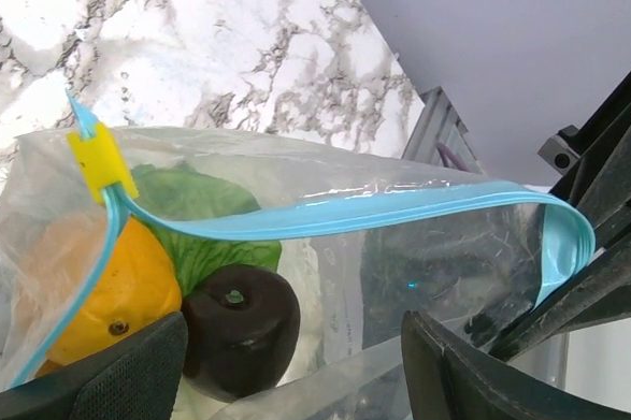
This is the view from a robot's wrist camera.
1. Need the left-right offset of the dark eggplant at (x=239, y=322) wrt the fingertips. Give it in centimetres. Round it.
Around 2 centimetres left.
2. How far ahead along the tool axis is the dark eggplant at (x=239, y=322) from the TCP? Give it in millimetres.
11 millimetres more.
